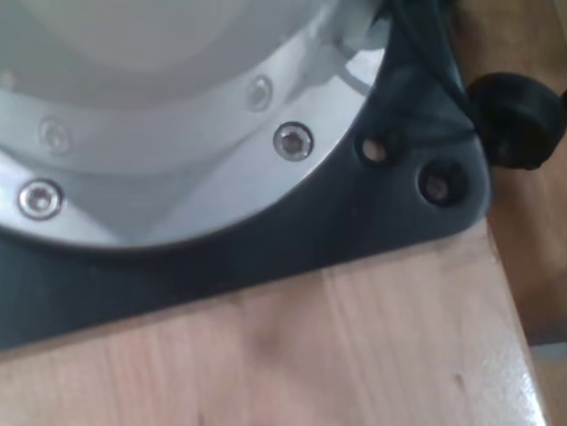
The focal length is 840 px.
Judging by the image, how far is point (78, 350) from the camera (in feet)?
0.603

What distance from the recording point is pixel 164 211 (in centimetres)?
16.3

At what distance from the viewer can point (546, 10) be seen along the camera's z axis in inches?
41.65

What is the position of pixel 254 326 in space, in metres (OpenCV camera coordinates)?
(-0.007, 0.026, 0.191)

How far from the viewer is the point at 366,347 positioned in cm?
19.4

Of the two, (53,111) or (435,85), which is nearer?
(53,111)

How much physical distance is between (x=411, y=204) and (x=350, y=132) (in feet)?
0.093

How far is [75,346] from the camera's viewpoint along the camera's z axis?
184 millimetres

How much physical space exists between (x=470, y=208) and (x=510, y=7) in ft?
3.010

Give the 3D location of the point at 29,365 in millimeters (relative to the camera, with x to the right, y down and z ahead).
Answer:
(-55, 33, 182)

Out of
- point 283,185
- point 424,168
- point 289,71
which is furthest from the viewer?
point 424,168

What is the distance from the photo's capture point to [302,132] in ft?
0.541

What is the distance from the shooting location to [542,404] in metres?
0.198

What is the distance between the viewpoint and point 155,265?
169 mm

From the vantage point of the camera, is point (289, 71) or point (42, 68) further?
point (289, 71)

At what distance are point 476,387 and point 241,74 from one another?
11.8 cm

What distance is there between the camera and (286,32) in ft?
0.328

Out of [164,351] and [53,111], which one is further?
[164,351]

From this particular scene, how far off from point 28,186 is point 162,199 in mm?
24

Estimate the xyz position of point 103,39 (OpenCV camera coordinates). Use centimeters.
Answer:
(-1.8, -1.8, 8.7)

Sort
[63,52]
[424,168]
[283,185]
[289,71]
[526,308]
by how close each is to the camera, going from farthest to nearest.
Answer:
1. [526,308]
2. [424,168]
3. [283,185]
4. [289,71]
5. [63,52]

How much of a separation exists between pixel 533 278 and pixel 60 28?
94.4 centimetres

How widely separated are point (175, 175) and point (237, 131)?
0.064ft
